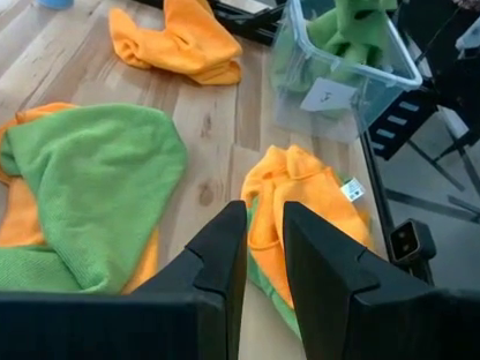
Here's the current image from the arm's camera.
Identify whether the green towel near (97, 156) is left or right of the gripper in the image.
left
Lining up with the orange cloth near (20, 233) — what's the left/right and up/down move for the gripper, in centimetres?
left: 21.0cm / down: 13.0cm
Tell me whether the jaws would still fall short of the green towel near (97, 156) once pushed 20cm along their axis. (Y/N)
Y
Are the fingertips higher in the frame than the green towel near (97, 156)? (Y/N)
N
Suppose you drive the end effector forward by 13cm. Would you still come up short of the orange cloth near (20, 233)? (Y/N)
Y
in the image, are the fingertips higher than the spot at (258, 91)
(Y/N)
N
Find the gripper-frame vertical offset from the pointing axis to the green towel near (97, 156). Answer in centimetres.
down: 8.2cm
